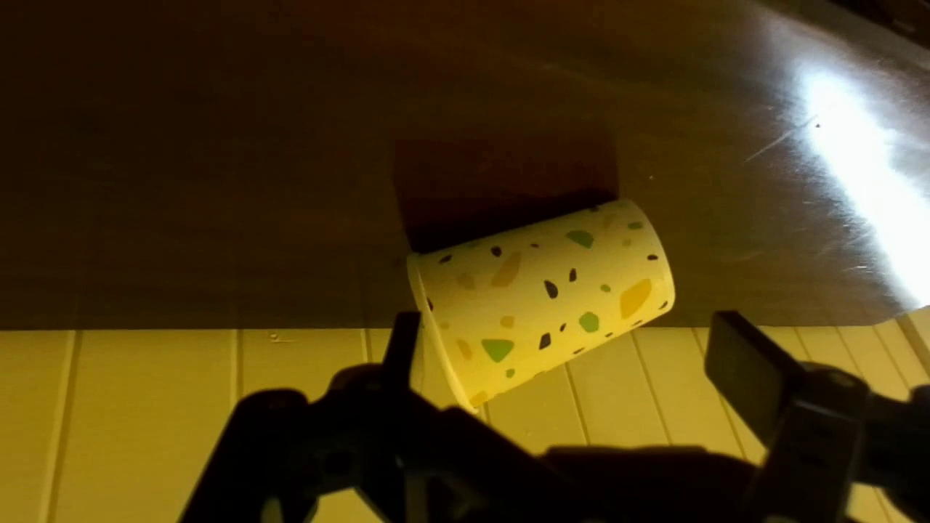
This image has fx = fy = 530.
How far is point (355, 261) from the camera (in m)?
0.275
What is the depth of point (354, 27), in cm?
15.0
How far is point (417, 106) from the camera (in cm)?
18.3
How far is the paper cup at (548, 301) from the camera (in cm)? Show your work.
True span ≈ 6.3 cm
Edges: (518, 229), (572, 356)
Apparent span = √((572 − 518)² + (356 − 229)²) = 138 px
Distance = focal length × true span ÷ apparent span = 530 × 6.3 ÷ 138 = 24.2 cm
